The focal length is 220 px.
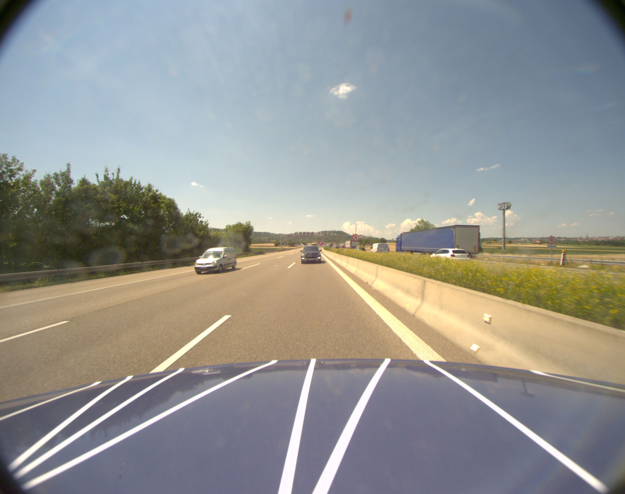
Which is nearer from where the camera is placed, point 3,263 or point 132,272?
point 3,263

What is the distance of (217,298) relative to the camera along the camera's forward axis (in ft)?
24.7

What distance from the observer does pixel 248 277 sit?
13.0 meters

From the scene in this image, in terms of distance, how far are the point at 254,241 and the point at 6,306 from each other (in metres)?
61.2

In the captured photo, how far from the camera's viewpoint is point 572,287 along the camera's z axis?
3523 mm

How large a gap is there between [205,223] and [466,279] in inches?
1578

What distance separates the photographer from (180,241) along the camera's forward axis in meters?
27.1

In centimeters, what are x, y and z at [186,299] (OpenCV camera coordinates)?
(-437, 173, 755)

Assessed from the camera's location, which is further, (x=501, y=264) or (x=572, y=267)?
(x=501, y=264)

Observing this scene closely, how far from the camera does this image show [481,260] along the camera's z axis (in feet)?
53.5

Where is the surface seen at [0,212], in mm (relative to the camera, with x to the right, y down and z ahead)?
(-3308, -392, 2320)

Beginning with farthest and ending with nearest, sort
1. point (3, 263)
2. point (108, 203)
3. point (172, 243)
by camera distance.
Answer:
point (172, 243)
point (108, 203)
point (3, 263)

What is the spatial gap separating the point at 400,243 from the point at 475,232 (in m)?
15.4

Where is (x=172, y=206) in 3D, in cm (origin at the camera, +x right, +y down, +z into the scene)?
(-1773, -537, 2747)

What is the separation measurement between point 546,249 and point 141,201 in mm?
39087

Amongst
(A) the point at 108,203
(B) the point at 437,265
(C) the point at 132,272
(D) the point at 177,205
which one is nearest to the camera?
(B) the point at 437,265

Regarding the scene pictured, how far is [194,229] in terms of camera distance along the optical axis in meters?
32.5

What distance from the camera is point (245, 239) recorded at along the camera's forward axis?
55.6m

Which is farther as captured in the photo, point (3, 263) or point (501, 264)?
point (501, 264)

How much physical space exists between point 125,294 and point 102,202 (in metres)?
13.8

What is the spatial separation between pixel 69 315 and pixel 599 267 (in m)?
30.8

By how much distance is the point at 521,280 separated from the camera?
3.90 meters

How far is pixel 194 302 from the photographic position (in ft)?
23.3
